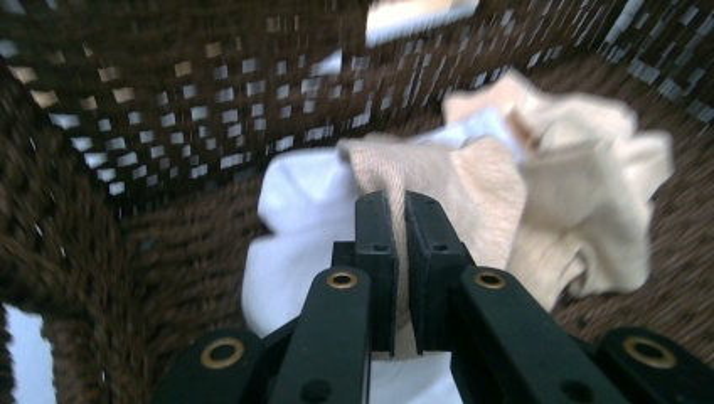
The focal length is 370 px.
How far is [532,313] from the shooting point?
6.2cm

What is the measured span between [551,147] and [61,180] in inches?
8.51

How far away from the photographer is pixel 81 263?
12.3 cm

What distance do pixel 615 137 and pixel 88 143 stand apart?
281 millimetres

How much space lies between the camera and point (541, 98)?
0.255 meters

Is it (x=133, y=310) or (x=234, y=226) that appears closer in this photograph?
(x=133, y=310)

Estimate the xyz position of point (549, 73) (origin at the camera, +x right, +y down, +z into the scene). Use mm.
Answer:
(148, -99, 279)

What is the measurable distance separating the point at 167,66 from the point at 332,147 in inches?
4.14

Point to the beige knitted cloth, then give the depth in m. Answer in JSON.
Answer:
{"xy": [470, 180], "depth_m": 0.155}

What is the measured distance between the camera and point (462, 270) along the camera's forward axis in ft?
0.260

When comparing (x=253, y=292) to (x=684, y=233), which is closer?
(x=253, y=292)

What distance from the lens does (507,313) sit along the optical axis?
6.2 cm

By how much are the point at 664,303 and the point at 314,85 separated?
0.213m

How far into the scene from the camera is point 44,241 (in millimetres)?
107

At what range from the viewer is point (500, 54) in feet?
0.800

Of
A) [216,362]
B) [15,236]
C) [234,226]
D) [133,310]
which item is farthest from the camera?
[234,226]

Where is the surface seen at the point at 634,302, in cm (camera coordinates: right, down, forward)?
(14.2, 5.1, 18.6)

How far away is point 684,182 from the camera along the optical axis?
230mm
